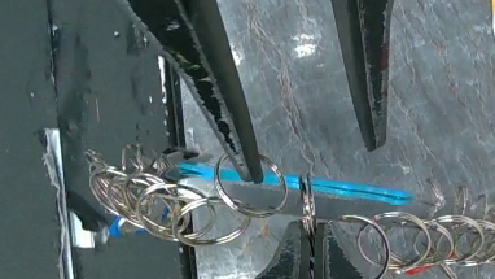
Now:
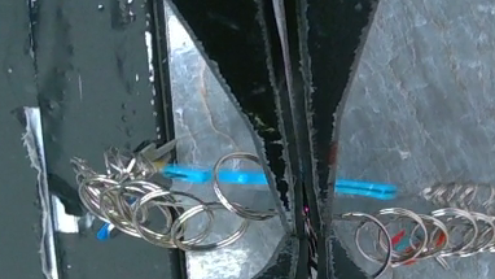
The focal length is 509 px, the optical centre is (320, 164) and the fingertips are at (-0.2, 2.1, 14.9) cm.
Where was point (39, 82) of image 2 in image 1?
[59, 105]
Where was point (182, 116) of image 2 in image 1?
[193, 135]
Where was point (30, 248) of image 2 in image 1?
[49, 262]
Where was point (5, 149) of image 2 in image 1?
[27, 169]
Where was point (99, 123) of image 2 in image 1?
[114, 143]
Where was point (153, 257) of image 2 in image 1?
[165, 271]
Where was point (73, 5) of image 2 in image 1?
[91, 32]
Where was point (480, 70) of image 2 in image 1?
[477, 87]
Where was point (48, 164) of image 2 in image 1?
[67, 182]
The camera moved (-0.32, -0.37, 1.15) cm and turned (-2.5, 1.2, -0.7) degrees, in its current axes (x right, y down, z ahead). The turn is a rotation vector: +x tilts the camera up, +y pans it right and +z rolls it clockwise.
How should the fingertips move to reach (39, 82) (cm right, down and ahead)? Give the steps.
In image 1: (59, 105)
Lens distortion: small
With the camera's turn undone = (59, 105) rotated by (2.5, -1.2, 0.7) degrees = (45, 78)
Shift in x = 45 - 39 = 6 px, too small to triangulate
Depth ≈ 26.4 cm
Right of the camera = (x - centre x) × depth / focal length = (39 - 320) × 26.4 / 509 = -14.6 cm
Down from the camera = (y - centre y) × depth / focal length = (82 - 164) × 26.4 / 509 = -4.3 cm
From the fingertips = (right, down, depth) - fingertips = (-14.6, -4.3, 26.4) - (-0.2, 2.1, 14.9) = (-14.4, -6.4, 11.5) cm
Would the fingertips close on that exact spot? no
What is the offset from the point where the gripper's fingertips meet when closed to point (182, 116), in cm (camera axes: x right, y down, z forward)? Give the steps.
In image 1: (193, 135)
Lens distortion: small
With the camera's turn undone = (193, 135) rotated by (2.5, -1.2, 0.7) degrees = (182, 111)
Shift in y = 111 - 116 = -5 px, too small to triangulate
Depth ≈ 27.3 cm
Right of the camera = (x - centre x) × depth / focal length = (182 - 320) × 27.3 / 509 = -7.4 cm
Down from the camera = (y - centre y) × depth / focal length = (116 - 164) × 27.3 / 509 = -2.6 cm
From the fingertips = (right, down, depth) - fingertips = (-7.4, -2.6, 27.3) - (-0.2, 2.1, 14.9) = (-7.2, -4.7, 12.4) cm
Would the fingertips close on that exact spot? no
